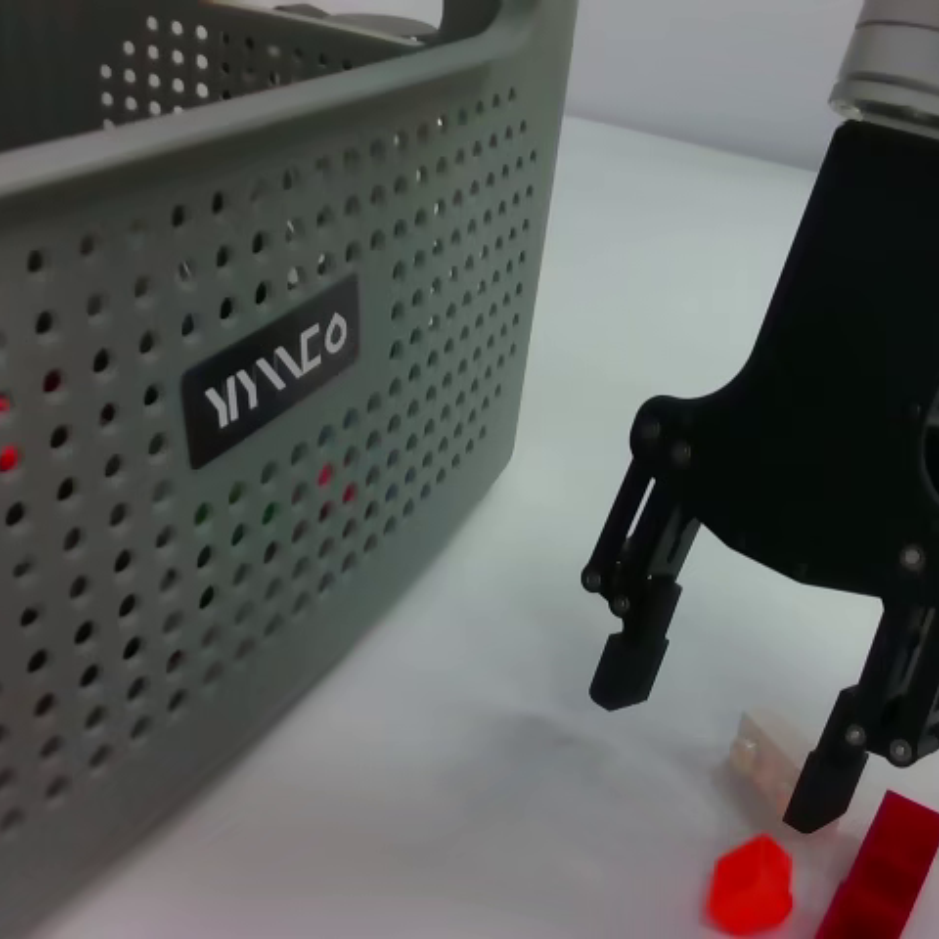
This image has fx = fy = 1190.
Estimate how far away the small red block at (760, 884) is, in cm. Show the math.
Physical size ≈ 1.8 cm
Endpoints: (709, 887), (791, 883)
Apparent size = √((791 − 709)² + (887 − 883)²) = 82 px
Depth = focal length × physical size / apparent size = 1190 × 1.8 / 82 = 26.1 cm
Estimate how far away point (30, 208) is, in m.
0.173
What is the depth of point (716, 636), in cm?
35.3
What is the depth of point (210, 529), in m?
0.239
